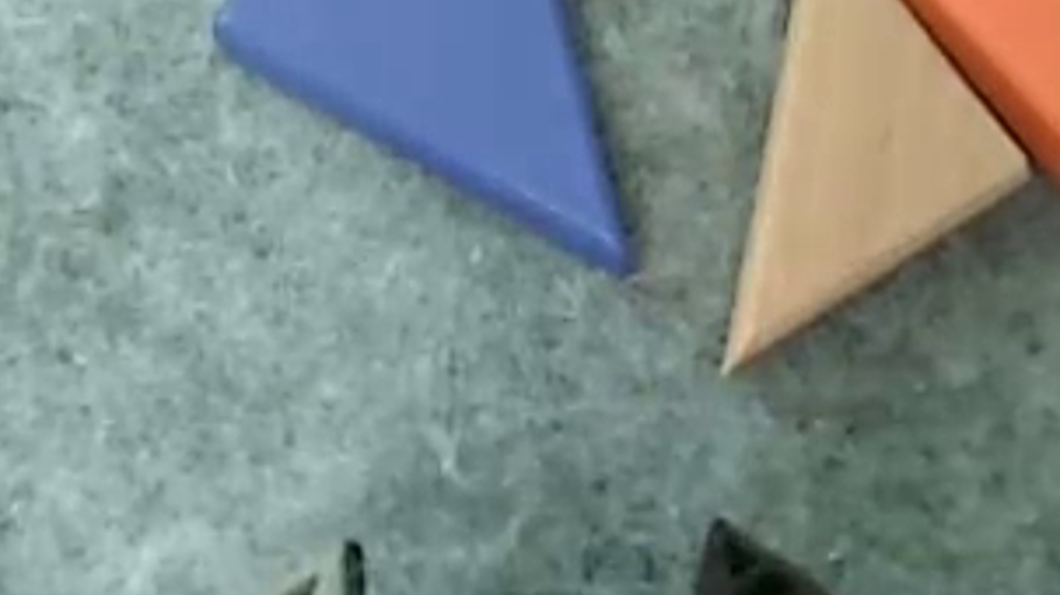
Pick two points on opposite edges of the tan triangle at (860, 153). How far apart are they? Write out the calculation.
True span ≈ 2.4 cm
Edge pixels: (768, 136), (1019, 185)
Span in the image = sqrt((1019 - 768)^2 + (185 - 136)^2) = 256 px
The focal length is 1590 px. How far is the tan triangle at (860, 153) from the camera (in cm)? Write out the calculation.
Depth = focal length * true span / span in the image = 1590 * 2.4 / 256 = 14.9 cm
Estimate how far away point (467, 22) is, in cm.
15.8
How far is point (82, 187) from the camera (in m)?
0.161
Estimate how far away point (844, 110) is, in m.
0.154
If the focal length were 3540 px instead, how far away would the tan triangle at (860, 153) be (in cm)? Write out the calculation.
Depth = focal length * true span / span in the image = 3540 * 2.4 / 256 = 33.2 cm
